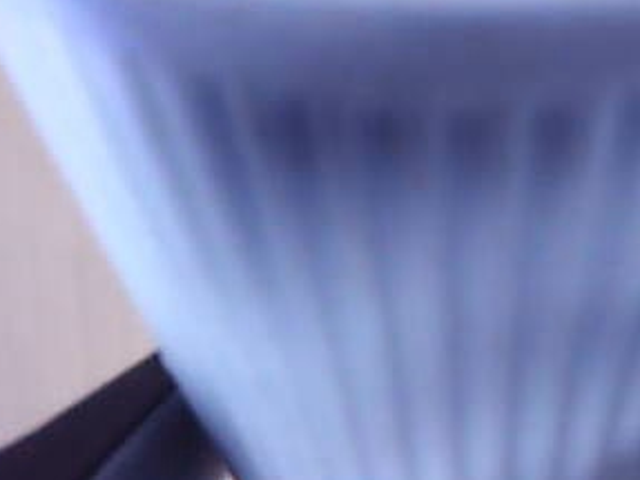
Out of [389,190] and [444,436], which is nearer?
[389,190]

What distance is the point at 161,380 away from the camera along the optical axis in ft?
0.400

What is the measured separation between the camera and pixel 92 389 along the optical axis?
0.115 m

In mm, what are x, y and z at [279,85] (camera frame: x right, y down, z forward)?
(-2, -8, 55)

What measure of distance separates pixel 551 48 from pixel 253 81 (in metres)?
0.016

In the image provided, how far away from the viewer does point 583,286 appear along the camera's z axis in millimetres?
66

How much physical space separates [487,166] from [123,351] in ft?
0.240

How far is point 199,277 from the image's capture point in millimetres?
75

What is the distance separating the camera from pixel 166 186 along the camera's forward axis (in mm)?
67

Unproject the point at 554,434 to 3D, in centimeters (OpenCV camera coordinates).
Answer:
(1.9, 1.6, 8.1)

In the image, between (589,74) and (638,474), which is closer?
(589,74)

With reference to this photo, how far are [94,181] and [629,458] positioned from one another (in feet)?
0.164

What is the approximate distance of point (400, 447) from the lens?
8.4 cm

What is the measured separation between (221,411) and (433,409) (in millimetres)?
24

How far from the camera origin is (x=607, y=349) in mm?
72

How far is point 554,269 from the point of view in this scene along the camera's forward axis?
64 mm

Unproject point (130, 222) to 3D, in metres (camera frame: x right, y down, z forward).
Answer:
(-0.013, -0.001, 0.075)

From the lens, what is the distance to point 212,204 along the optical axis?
2.61 inches

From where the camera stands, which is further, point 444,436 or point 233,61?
point 444,436
